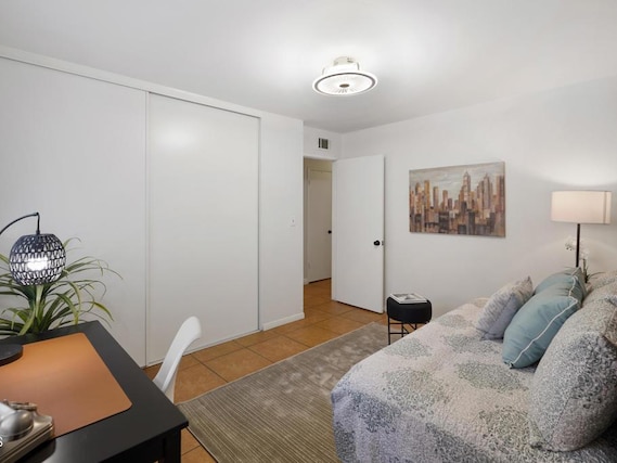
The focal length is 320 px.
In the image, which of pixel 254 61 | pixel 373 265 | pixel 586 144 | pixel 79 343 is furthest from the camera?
pixel 373 265

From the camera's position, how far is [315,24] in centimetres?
194

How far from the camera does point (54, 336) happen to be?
162 centimetres

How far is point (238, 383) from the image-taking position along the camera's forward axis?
2.53 metres

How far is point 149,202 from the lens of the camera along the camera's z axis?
280 cm

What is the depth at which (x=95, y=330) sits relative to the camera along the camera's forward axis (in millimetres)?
1701

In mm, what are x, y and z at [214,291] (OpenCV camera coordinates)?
(-990, 623, 3287)

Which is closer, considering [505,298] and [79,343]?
[79,343]

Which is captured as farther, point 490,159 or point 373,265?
point 373,265

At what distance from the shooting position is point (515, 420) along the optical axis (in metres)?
1.21

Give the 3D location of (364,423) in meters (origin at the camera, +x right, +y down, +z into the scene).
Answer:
(0.25, 0.87, 1.44)

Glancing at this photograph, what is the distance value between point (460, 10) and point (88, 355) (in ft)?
8.60

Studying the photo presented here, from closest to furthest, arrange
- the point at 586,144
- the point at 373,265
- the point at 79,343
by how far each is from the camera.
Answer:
the point at 79,343
the point at 586,144
the point at 373,265

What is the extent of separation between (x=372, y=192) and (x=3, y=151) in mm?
3655

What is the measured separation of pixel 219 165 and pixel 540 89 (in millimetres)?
3164

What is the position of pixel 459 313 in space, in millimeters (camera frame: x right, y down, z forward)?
(1115, 611, 2363)

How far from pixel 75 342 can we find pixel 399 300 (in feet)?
8.10

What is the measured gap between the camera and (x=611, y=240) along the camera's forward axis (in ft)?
8.97

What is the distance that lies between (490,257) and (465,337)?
1769 millimetres

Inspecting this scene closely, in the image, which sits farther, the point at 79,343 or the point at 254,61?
the point at 254,61

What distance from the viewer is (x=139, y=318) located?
110 inches

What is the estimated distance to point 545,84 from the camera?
2856mm

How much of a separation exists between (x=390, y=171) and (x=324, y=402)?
2972mm
